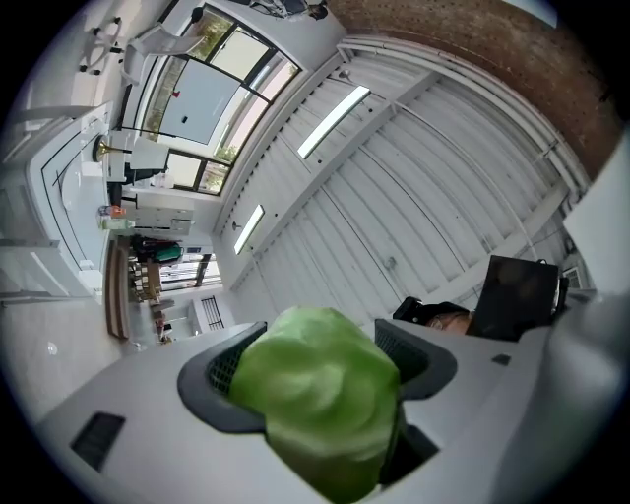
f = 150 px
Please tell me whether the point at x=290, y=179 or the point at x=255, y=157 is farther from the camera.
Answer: For the point at x=290, y=179 versus the point at x=255, y=157, the deeper object is the point at x=255, y=157.
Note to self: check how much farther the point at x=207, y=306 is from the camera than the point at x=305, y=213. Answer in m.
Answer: The difference in camera distance, the point at x=207, y=306 minus the point at x=305, y=213, is 4.85 m.
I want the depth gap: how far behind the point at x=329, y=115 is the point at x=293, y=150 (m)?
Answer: With the point at x=329, y=115 set to zero depth, the point at x=293, y=150 sits at 0.87 m.
